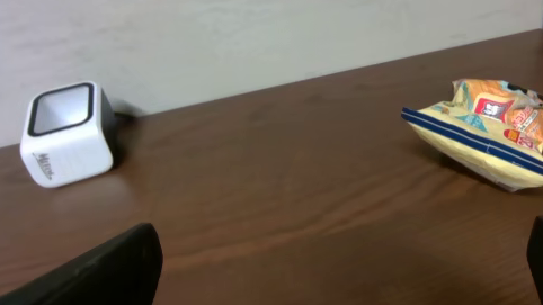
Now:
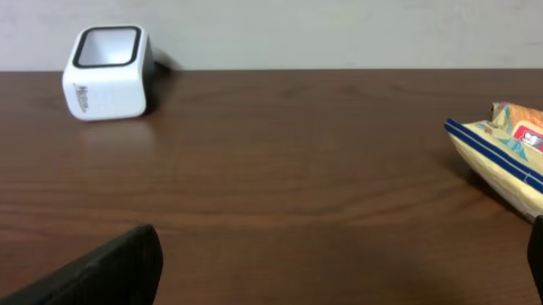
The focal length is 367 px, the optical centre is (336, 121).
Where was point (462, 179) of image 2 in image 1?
[434, 163]
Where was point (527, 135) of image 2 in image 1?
[488, 106]
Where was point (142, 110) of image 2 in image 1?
[110, 165]
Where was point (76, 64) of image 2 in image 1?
[31, 133]
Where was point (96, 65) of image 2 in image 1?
[52, 130]
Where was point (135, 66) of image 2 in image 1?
[94, 122]
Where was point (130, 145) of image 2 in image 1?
[103, 202]
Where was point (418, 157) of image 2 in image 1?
[389, 150]
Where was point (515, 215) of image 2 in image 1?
[489, 186]
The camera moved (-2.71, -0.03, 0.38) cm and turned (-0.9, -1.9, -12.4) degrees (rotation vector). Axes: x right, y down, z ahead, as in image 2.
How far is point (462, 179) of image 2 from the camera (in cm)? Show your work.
Same point in image 1: (434, 163)
Lens distortion: small
Corrected for the turn = (434, 163) rotated by (0.9, 1.9, 12.4) degrees = (436, 179)
Shift in x = 436 − 462 = -26 px
Pixels from centre = 436 − 336 = 100 px
Depth = (focal length × move right − pixels from centre × move ahead) / shift = (367 × (-2.71) − 100 × 0.38) / (-26) = (-994.57 − 38) / (-26) = -1032.57 / (-26) = 39.7 cm
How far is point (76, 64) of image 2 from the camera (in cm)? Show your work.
Same point in image 1: (31, 133)
Lens distortion: small
Corrected for the turn = (31, 133) rotated by (0.9, 1.9, 12.4) degrees = (56, 64)
Shift in x = 56 − 76 = -20 px
Pixels from centre = 56 − 336 = -280 px
Depth = (focal length × move right − pixels from centre × move ahead) / shift = (367 × (-2.71) − (-280) × 0.38) / (-20) = (-994.57 − (-106.4)) / (-20) = -888.17 / (-20) = 44.4 cm
